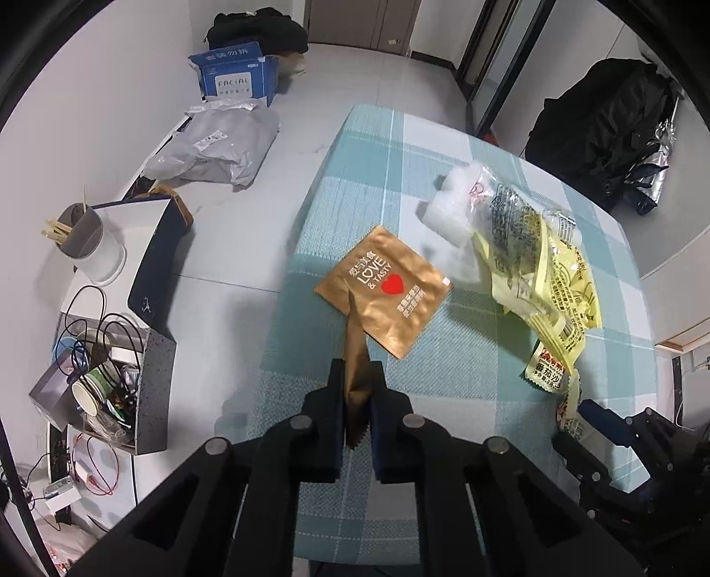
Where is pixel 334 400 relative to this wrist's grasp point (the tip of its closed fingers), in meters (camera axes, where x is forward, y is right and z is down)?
(-0.040, -0.006, -0.001)

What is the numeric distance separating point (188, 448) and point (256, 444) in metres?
0.538

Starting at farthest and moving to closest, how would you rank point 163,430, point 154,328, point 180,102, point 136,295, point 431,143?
point 180,102
point 154,328
point 163,430
point 136,295
point 431,143

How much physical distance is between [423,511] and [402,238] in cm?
15.5

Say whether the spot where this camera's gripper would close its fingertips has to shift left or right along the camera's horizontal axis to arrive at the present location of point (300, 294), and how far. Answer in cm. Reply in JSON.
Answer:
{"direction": "left", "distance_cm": 2.9}

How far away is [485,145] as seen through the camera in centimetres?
24.1

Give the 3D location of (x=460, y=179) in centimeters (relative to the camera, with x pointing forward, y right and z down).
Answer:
(17.6, 7.9, -9.1)

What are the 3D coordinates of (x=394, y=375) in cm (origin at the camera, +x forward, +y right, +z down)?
(14.0, 2.2, 3.8)

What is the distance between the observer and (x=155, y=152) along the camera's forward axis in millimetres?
610

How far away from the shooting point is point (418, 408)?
135 millimetres

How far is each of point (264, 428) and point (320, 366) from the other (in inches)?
1.68

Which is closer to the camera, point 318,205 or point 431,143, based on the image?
point 318,205

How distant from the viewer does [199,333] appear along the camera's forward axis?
52.2 cm

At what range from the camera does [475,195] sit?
17.1 centimetres

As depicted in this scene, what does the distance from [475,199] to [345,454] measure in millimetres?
180

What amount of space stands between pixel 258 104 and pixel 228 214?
1.584 ft

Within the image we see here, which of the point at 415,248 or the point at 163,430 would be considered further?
the point at 163,430

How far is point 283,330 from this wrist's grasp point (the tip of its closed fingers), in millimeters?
42

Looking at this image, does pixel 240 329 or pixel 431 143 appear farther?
pixel 240 329

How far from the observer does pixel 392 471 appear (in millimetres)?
64

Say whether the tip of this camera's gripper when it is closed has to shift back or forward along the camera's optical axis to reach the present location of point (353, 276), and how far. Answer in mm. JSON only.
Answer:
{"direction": "forward", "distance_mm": 23}

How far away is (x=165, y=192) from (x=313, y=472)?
764 mm

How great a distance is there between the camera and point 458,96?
3.969 feet

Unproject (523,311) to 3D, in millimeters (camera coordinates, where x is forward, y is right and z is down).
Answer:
(105, 76, 4)

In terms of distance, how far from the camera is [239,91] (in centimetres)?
76.5

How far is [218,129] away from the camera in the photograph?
2.004 ft

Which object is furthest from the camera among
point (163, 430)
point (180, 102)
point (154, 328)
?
point (180, 102)
